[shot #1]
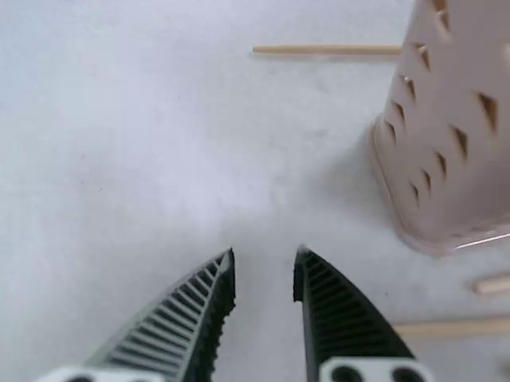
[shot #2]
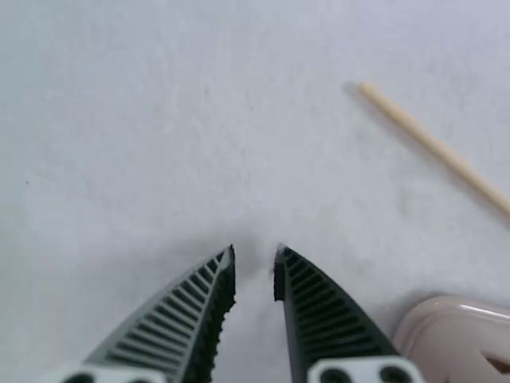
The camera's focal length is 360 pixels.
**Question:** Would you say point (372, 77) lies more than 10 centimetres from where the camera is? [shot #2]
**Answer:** Yes

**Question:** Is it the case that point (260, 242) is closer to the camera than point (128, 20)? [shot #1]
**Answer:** Yes

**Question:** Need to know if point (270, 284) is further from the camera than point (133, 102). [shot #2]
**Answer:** Yes

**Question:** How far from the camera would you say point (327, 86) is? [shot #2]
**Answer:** It's roughly 13.6 centimetres from the lens.

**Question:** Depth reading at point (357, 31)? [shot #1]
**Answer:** It's 20.2 centimetres away.

